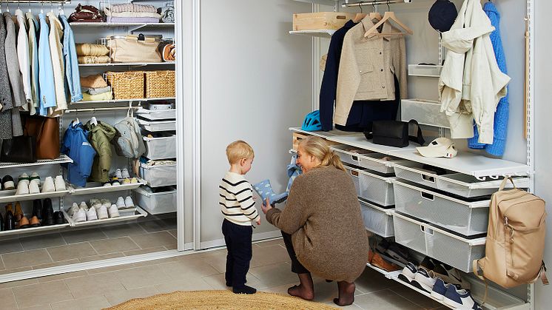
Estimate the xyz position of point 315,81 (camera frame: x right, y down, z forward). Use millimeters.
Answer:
(316, -584, 5207)

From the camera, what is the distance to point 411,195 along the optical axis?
355 centimetres

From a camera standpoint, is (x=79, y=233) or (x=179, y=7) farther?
(x=79, y=233)

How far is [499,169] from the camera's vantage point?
3170 mm

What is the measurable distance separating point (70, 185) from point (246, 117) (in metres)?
1.62

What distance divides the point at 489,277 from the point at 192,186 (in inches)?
95.4

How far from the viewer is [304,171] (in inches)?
146

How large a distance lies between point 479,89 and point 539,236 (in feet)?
2.45

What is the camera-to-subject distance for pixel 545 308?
10.8 feet

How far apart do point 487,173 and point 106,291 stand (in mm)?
2362

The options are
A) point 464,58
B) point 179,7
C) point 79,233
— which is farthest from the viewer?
point 79,233

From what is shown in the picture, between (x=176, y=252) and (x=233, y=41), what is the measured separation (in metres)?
1.63

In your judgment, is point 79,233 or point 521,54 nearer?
point 521,54

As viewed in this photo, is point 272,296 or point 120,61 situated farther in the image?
point 120,61

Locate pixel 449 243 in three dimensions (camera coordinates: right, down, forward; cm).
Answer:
(87, 44, 326)

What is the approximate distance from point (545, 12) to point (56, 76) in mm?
3306

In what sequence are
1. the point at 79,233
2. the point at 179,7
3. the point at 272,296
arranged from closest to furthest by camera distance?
the point at 272,296
the point at 179,7
the point at 79,233

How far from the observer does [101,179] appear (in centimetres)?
538

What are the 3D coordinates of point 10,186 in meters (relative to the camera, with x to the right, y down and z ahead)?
(-2.08, 0.25, 5.12)

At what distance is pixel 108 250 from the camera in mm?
5000

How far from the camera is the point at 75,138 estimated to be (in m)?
5.26

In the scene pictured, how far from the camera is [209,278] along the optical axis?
4.24 metres

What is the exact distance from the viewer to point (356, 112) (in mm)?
4172
